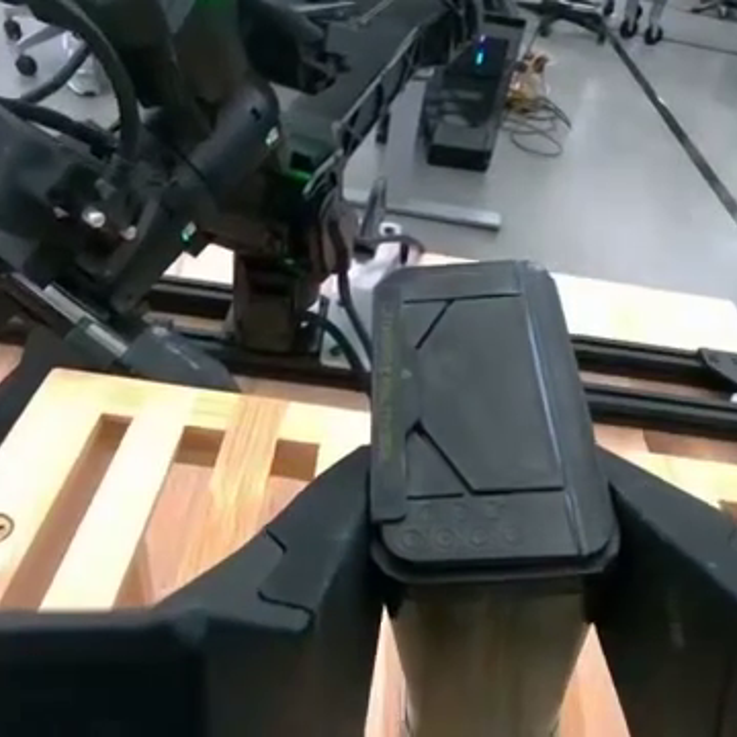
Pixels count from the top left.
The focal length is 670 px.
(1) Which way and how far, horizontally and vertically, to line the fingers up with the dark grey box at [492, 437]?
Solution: Right 0.0 inches and up 0.6 inches.
